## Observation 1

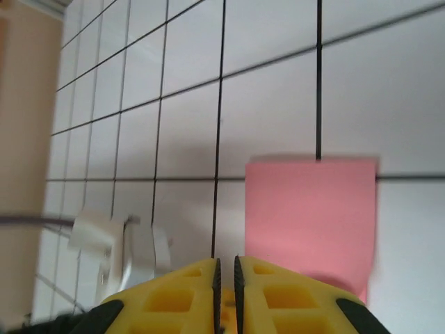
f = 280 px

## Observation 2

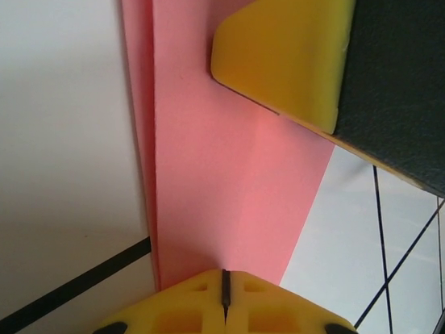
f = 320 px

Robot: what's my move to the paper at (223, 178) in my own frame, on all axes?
I'd say 0.001 meters to the left, 0.028 meters up and 0.015 meters forward.

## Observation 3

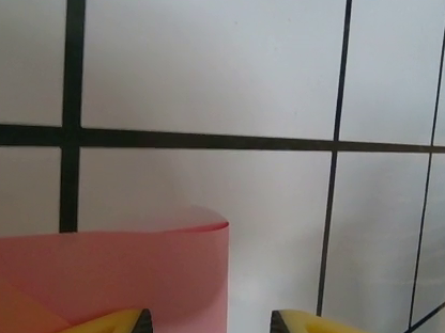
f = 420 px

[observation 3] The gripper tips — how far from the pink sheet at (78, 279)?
I estimate 0.031 meters.

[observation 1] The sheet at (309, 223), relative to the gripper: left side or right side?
Right, as far as I can tell.

